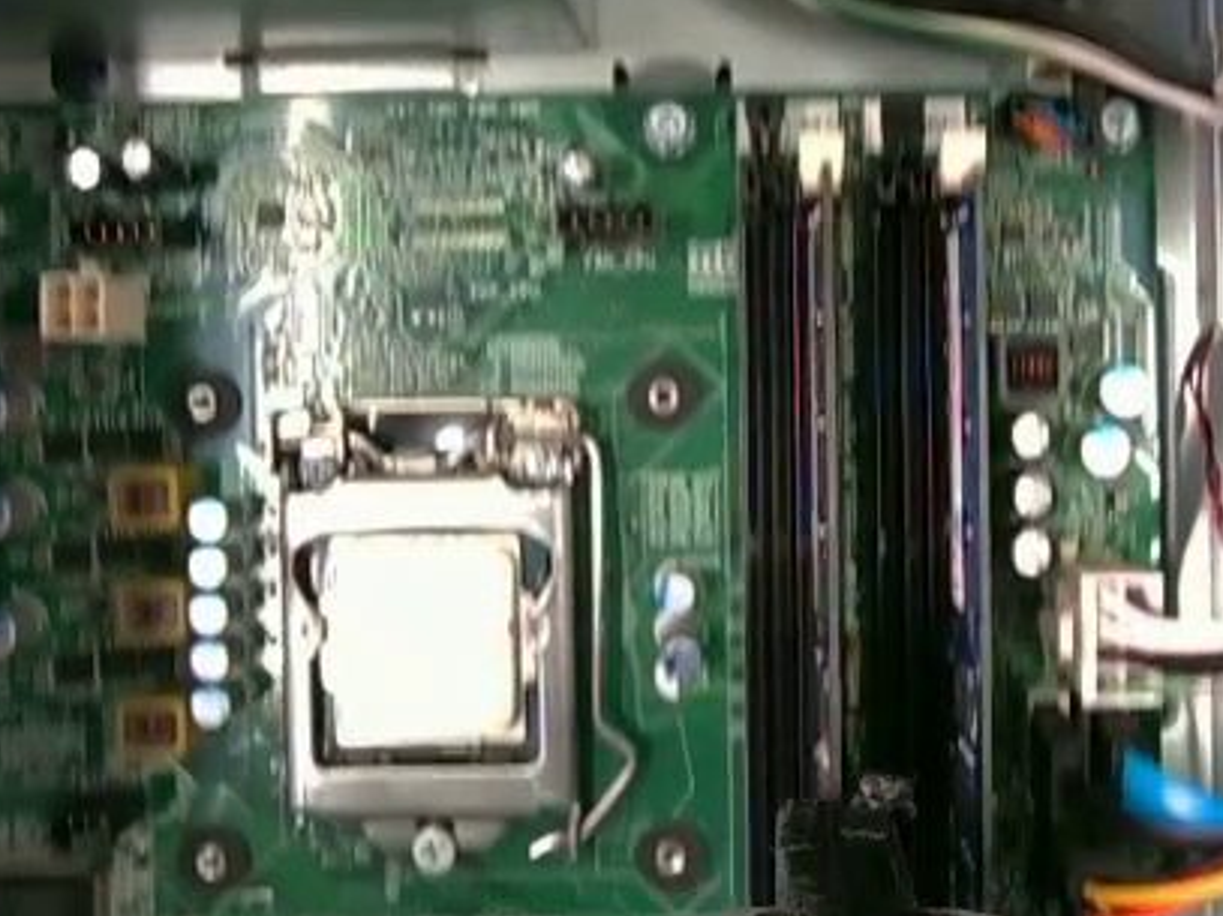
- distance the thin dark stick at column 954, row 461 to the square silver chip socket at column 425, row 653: 88 millimeters
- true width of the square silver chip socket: 45 millimeters
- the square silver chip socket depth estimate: 188 millimeters
